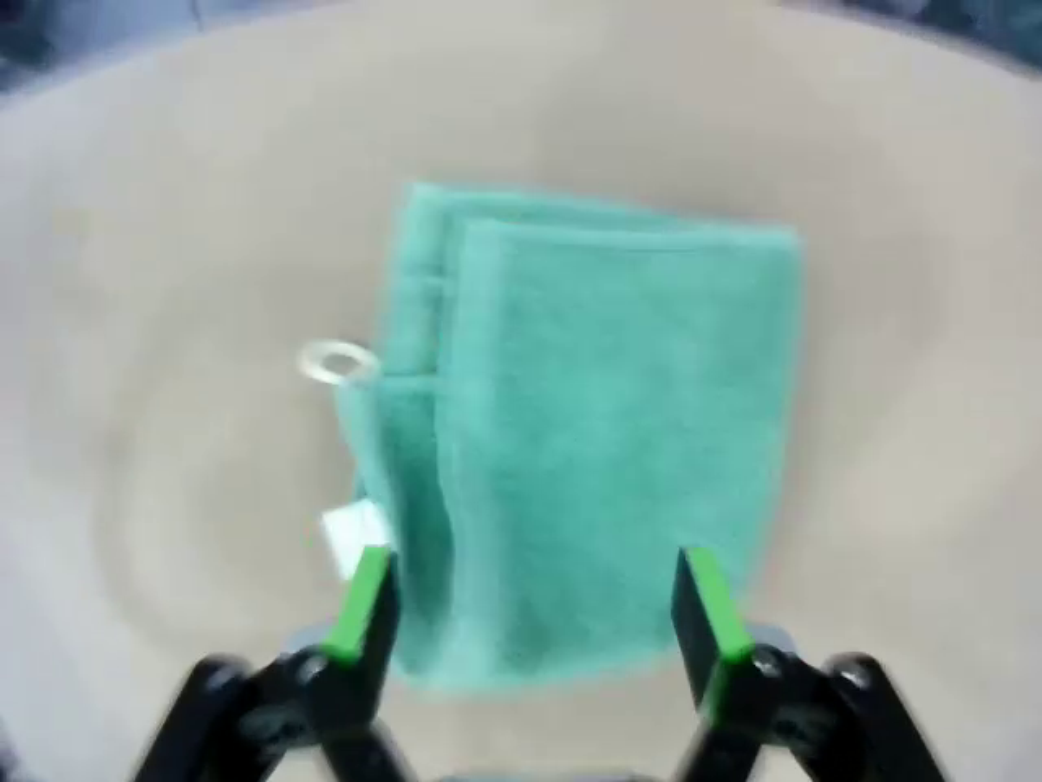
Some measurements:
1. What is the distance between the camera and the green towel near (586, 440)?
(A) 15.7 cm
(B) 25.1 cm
(B)
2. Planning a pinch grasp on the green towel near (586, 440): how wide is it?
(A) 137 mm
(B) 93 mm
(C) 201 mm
(C)
